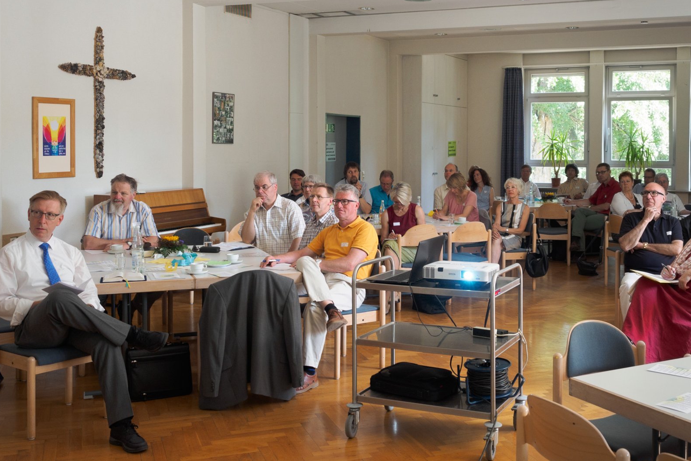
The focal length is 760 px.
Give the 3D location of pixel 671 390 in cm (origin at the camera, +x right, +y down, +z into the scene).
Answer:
(115, 56, 261)

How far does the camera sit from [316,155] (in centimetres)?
1129

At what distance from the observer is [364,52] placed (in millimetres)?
12551

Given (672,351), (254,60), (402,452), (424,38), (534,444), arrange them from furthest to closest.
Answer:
(424,38), (254,60), (672,351), (402,452), (534,444)

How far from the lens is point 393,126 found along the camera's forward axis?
1345 centimetres

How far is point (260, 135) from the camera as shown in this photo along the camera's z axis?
1007 centimetres

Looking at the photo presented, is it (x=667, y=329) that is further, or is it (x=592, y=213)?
(x=592, y=213)

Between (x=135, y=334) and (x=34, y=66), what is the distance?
3642mm

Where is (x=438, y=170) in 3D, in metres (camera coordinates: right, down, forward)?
(1.74, -1.13, 14.11)

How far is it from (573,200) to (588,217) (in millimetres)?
1246

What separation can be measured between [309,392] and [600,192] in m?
8.28

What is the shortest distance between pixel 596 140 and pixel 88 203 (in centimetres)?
996

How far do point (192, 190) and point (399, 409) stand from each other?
4.88m

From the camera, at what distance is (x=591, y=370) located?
3221 mm

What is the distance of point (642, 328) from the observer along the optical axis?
4.92 meters

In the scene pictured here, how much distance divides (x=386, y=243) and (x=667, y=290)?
265cm

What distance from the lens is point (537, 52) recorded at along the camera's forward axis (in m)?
14.4

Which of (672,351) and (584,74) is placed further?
(584,74)

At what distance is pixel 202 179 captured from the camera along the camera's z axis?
895 centimetres

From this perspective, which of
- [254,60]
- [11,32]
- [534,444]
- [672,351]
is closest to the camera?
[534,444]

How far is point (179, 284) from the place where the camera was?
4.70 m

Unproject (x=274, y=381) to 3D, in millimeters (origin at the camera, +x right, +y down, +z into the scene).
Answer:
(-425, 910, 4579)

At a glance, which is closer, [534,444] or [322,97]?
[534,444]
